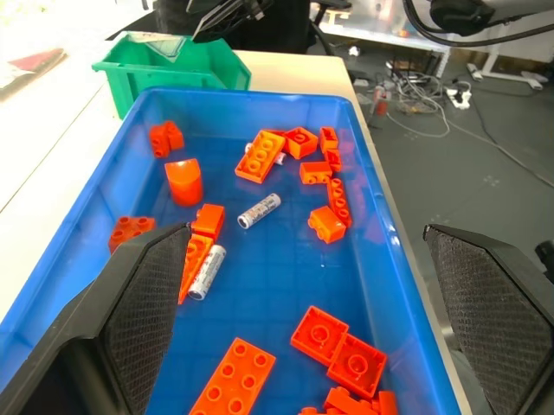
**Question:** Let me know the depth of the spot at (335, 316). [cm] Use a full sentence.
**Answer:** Along the camera's viewing axis, the spot at (335, 316) is 24.9 cm out.

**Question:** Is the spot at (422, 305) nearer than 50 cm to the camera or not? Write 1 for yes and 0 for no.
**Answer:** 1

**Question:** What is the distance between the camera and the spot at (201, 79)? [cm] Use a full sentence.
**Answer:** From the viewpoint of this photo, the spot at (201, 79) is 37.9 cm away.

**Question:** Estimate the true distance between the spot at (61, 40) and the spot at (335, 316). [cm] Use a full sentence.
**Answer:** The vector from the spot at (61, 40) to the spot at (335, 316) has a length of 69.0 cm.

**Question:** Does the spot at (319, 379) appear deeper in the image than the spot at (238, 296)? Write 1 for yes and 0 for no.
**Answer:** 0

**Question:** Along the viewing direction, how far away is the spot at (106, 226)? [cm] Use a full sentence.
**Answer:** The spot at (106, 226) appears at a camera distance of 26.4 cm.

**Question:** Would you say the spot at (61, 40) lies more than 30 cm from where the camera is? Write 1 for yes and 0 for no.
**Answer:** 1

